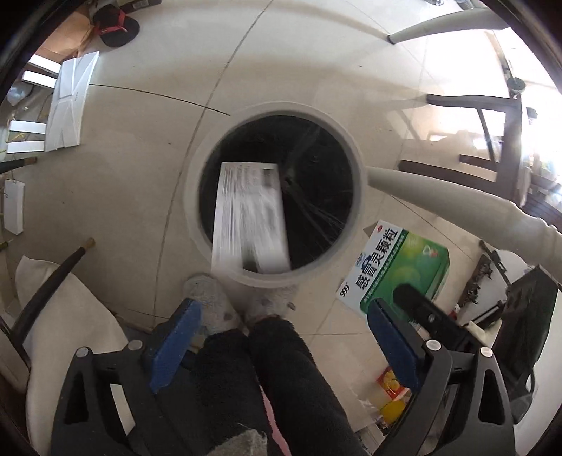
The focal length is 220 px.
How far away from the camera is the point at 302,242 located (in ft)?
1.166

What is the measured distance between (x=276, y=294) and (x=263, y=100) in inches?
19.15

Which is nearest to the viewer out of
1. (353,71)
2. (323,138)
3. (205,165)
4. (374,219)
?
(205,165)

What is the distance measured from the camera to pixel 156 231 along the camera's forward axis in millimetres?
465

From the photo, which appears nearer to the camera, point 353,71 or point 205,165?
point 205,165

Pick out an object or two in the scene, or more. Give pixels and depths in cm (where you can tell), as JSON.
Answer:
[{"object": "round white trash bin", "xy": [197, 210], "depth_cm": 23.9}, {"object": "white printed box", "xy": [251, 218]}]

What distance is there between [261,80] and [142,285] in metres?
0.614

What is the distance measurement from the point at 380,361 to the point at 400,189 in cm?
127.2

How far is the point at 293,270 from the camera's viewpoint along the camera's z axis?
317 mm

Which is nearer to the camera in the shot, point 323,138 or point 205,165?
point 205,165

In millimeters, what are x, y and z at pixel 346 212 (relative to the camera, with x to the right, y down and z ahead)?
(98, -40, 318)

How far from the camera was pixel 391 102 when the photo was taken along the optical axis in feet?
1.733

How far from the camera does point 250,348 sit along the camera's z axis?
0.489 m

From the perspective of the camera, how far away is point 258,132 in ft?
0.945

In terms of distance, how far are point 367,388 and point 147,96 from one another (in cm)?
199.2

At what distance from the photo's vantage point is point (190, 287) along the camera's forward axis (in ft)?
1.715

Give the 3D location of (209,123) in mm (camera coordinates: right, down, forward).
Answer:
(-165, -259, 417)

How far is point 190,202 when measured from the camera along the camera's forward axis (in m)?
0.228
